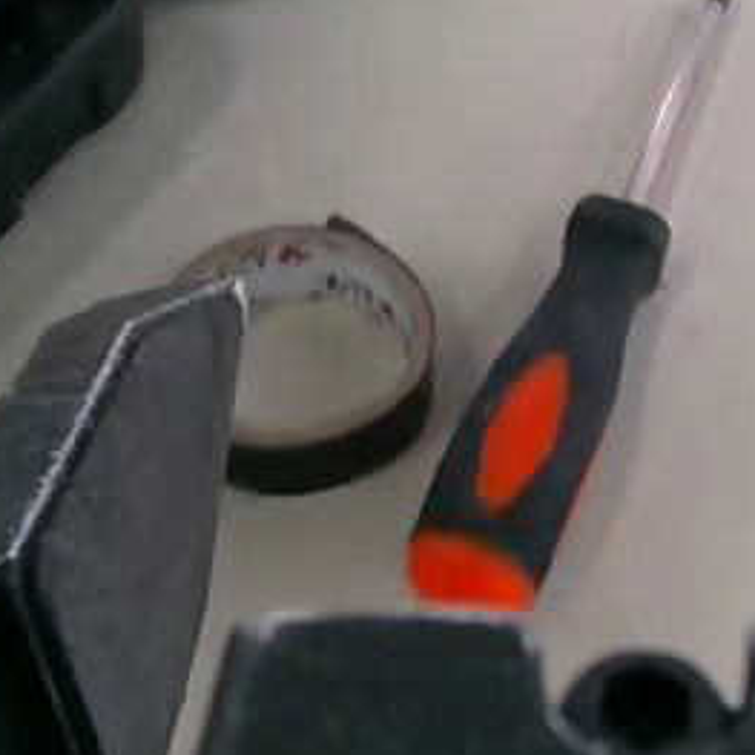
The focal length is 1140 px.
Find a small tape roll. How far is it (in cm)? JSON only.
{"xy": [334, 391], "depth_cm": 20.6}
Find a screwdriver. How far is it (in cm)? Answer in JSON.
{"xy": [512, 475], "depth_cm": 19.5}
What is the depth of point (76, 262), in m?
0.22
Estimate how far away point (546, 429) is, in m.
0.20
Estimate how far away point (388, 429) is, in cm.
20.7
